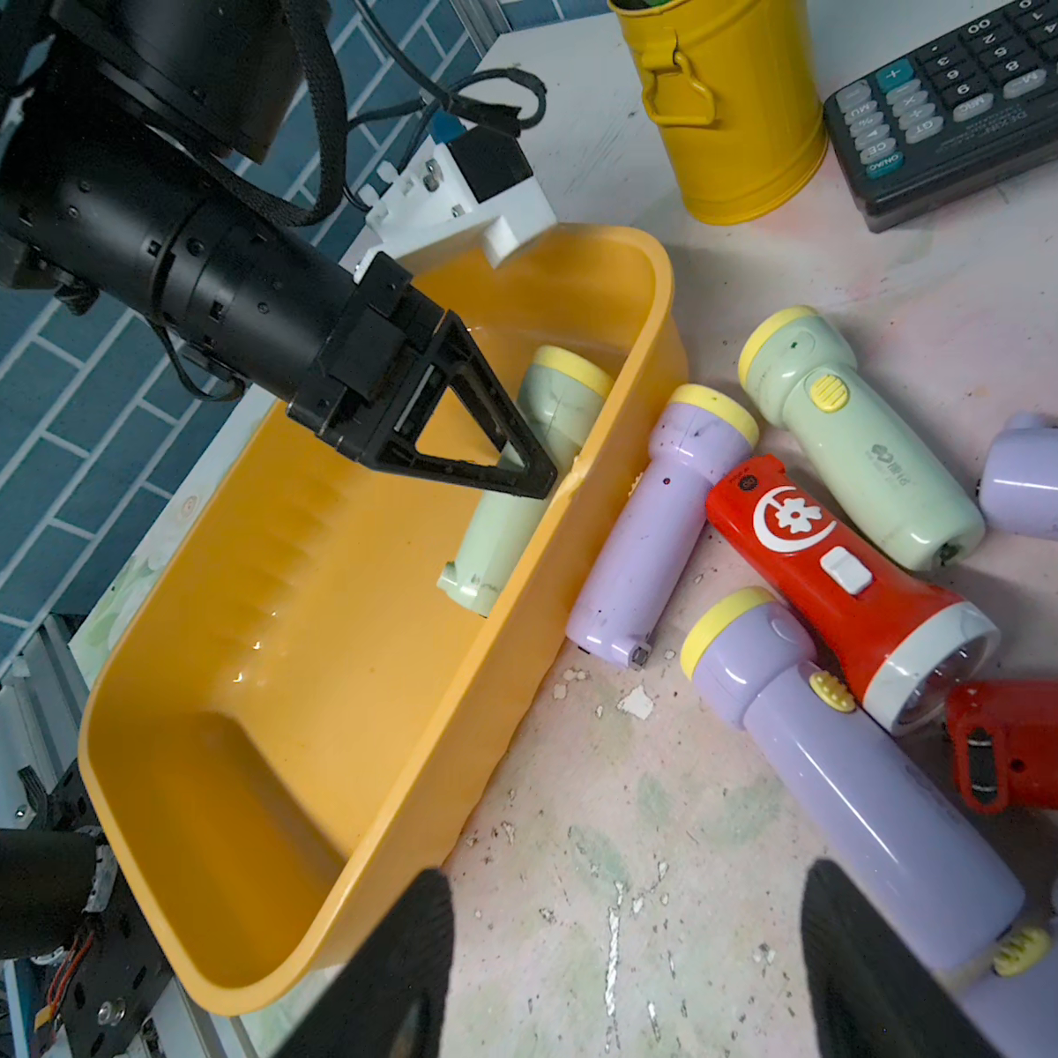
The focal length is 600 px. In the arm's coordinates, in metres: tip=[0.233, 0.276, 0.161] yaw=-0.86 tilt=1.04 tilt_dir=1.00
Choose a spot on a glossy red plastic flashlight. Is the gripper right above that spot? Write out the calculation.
Glossy red plastic flashlight: at (905, 633)
Going straight down, the gripper lands at: (796, 900)
Offset right in the picture ≈ 0.053 m
Offset up in the picture ≈ 0.069 m
Picture right, in the arm's axes = (cos(yaw), sin(yaw)) = (cos(-0.86), sin(-0.86)) = (0.652, -0.758)
Picture up, in the arm's axes = (-sin(yaw), cos(yaw)) = (0.758, 0.652)
Move = offset right * picture right + offset up * picture up = 0.053 * (0.652, -0.758) + 0.069 * (0.758, 0.652) = (0.087, 0.005) m
New position = tip + move = (0.233, 0.276) + (0.087, 0.005) = (0.320, 0.281) m
Distance to move = sqrt(0.087^2 + 0.005^2) = 0.087 m
Lined up (within 0.02 m)? 0.087 >= 0.02, so no
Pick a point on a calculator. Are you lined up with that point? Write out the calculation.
Calculator: at (1022, 85)
Going straight down, the gripper lands at: (796, 900)
Offset right in the picture ≈ 0.156 m
Offset up in the picture ≈ 0.316 m
Picture right, in the arm's axes = (cos(yaw), sin(yaw)) = (cos(-0.86), sin(-0.86)) = (0.652, -0.758)
Picture up, in the arm's axes = (-sin(yaw), cos(yaw)) = (0.758, 0.652)
Move = offset right * picture right + offset up * picture up = 0.156 * (0.652, -0.758) + 0.316 * (0.758, 0.652) = (0.341, 0.088) m
New position = tip + move = (0.233, 0.276) + (0.341, 0.088) = (0.574, 0.364) m
Distance to move = sqrt(0.341^2 + 0.088^2) = 0.352 m
Lined up (within 0.02 m)? 0.352 >= 0.02, so no
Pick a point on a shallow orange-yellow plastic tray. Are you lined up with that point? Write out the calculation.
Shallow orange-yellow plastic tray: at (305, 714)
Going straight down, the gripper lands at: (796, 900)
Offset right in the picture ≈ -0.274 m
Offset up in the picture ≈ 0.089 m
Picture right, in the arm's axes = (cos(yaw), sin(yaw)) = (cos(-0.86), sin(-0.86)) = (0.652, -0.758)
Picture up, in the arm's axes = (-sin(yaw), cos(yaw)) = (0.758, 0.652)
Move = offset right * picture right + offset up * picture up = -0.274 * (0.652, -0.758) + 0.089 * (0.758, 0.652) = (-0.111, 0.266) m
New position = tip + move = (0.233, 0.276) + (-0.111, 0.266) = (0.122, 0.542) m
Distance to move = sqrt((-0.111)^2 + 0.266^2) = 0.288 m
Lined up (within 0.02 m)? 0.288 >= 0.02, so no
